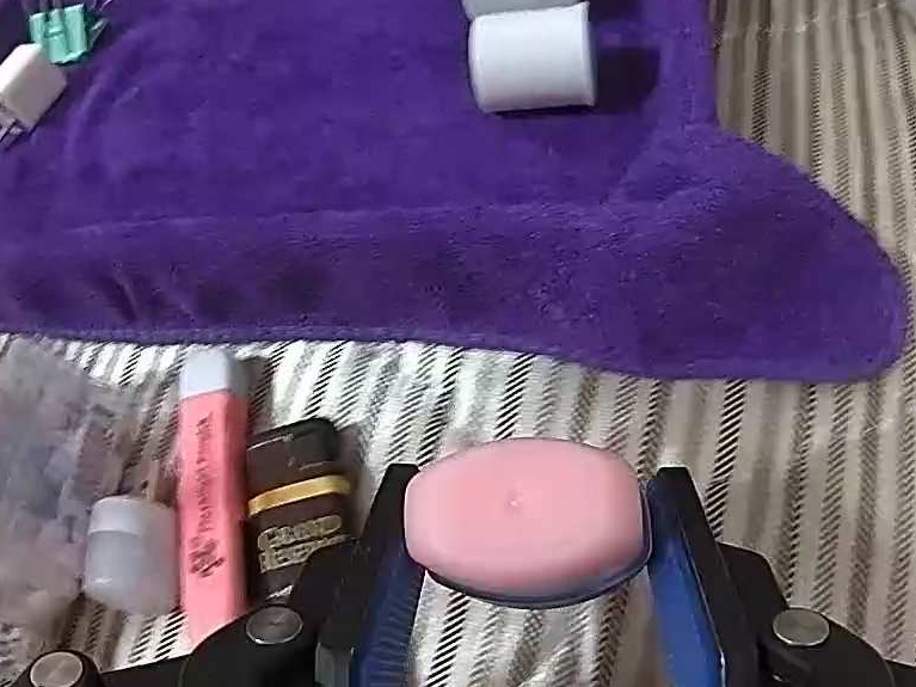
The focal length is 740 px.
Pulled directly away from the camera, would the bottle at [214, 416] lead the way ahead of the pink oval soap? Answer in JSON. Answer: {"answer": "yes"}
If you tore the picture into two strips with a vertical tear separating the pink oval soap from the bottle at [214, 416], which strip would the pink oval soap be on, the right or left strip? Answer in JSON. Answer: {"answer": "right"}
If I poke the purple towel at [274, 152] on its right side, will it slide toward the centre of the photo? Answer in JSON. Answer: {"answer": "no"}
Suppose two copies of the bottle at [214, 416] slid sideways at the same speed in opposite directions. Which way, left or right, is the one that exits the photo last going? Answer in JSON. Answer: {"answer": "right"}
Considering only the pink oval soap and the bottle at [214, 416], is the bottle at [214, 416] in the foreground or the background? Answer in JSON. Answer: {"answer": "the background"}
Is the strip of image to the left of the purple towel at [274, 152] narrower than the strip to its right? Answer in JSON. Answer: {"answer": "yes"}
